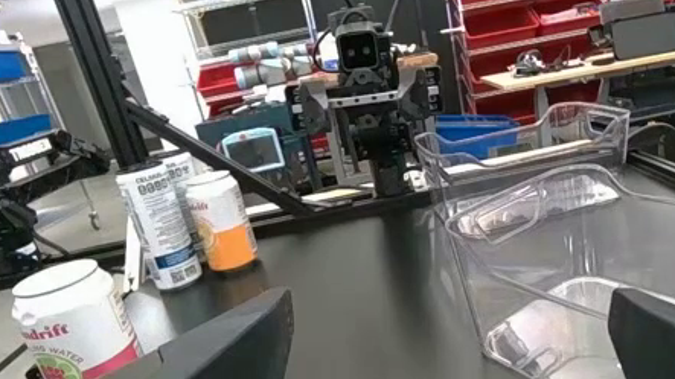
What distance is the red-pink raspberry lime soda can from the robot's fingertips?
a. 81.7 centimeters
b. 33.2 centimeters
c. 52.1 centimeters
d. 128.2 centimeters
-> b
